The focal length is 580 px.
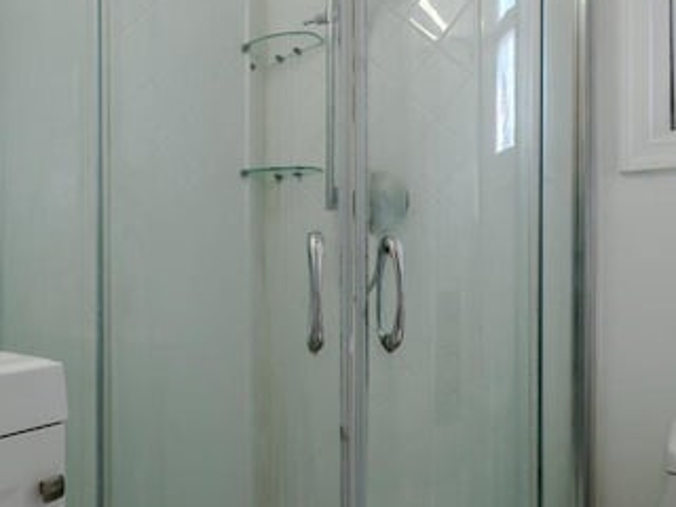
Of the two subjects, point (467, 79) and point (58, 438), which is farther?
point (467, 79)

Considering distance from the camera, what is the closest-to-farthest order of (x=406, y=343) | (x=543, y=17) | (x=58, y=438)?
(x=58, y=438) → (x=406, y=343) → (x=543, y=17)

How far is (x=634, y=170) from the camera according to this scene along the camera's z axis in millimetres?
1424

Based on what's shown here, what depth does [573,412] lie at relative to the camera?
4.55ft

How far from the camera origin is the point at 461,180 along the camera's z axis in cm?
106

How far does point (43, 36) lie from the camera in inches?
43.8

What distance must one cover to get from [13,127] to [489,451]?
3.72ft

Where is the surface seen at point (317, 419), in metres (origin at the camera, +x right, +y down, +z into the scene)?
(-0.04, 0.28, 0.96)

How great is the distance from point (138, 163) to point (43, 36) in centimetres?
36

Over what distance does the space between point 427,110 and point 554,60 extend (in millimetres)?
406

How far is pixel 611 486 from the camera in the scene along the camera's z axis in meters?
1.43

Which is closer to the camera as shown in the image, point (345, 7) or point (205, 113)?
point (345, 7)

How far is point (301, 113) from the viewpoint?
1015mm

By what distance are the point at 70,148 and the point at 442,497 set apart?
952 mm

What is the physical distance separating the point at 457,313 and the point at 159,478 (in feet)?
2.11

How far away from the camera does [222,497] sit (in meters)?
1.09

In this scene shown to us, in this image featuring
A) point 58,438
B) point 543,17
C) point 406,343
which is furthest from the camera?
point 543,17

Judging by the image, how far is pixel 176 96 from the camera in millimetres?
1092

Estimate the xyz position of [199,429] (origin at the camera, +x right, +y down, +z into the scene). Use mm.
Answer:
(-276, 347, 1097)

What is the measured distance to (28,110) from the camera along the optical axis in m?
1.12

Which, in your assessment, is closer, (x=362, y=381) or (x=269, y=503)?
(x=362, y=381)

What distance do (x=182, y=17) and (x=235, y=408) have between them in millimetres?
762

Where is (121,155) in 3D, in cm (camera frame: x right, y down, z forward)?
(-41, -18, 104)
